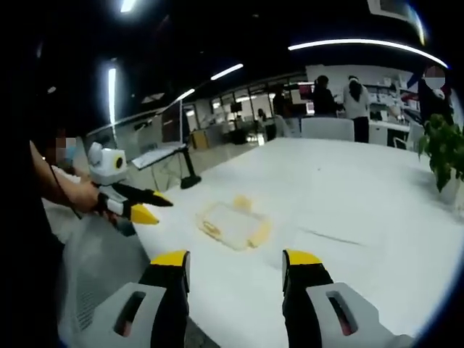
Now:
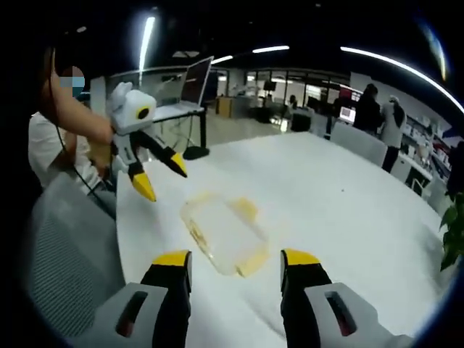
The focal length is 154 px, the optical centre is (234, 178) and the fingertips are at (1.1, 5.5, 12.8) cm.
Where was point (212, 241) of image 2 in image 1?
[224, 230]
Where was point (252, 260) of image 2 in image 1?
[258, 235]
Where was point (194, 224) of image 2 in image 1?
[207, 223]
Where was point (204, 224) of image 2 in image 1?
[213, 222]
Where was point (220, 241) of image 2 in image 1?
[230, 230]
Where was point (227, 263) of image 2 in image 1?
[240, 243]
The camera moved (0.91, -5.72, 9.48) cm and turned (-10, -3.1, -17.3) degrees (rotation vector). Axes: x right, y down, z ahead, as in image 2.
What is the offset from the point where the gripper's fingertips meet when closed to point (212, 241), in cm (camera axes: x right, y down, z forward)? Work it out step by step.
Same point in image 1: (224, 230)
Lens distortion: small
Corrected for the turn = (224, 230) rotated by (10, 3.1, 17.3) degrees = (222, 198)
Parallax in y = 198 - 241 = -43 px
Pixels from centre = 198 - 178 = 20 px
Depth = (focal length * move down - pixels from centre * move ahead) / parallax = (154 * (-5.72) - 20 * 9.48) / (-43) = (-880.88 - 189.6) / (-43) = -1070.48 / (-43) = 24.9 cm
Right of the camera: about -3.9 cm
Down from the camera: about 10.8 cm
From the fingertips = (right, down, depth) - fingertips = (-3.9, 10.8, 24.9) - (1.1, 5.5, 12.8) = (-5.0, 5.3, 12.1) cm
Between the fingers? no
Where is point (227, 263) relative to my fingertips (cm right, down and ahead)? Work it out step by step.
Same point in image 1: (240, 243)
Lens distortion: too large to triangulate
Depth: about 22.0 cm
Right of the camera: about -1.1 cm
Down from the camera: about 13.7 cm
From the fingertips = (right, down, depth) - fingertips = (-1.1, 13.7, 22.0) - (1.1, 5.5, 12.8) = (-2.2, 8.2, 9.2) cm
Between the fingers? no
